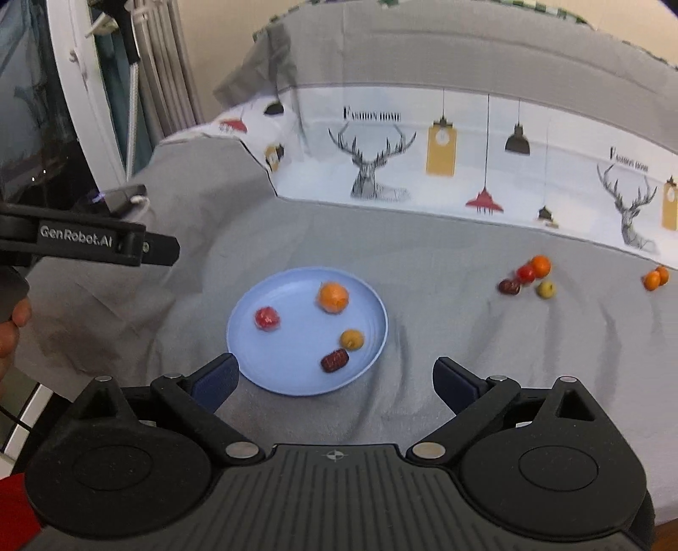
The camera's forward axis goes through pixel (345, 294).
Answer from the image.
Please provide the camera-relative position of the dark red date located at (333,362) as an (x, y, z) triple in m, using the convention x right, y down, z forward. -0.007, 0.085, 0.347
